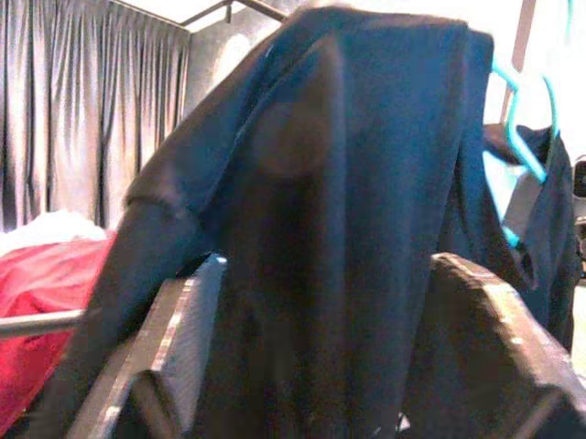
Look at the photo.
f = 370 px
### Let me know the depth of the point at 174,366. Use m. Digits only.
0.070

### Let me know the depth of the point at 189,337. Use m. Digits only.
0.077

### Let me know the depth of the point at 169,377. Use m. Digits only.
0.068

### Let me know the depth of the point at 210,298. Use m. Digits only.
0.092

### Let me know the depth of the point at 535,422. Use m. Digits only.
0.065

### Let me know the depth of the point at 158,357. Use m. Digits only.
0.067

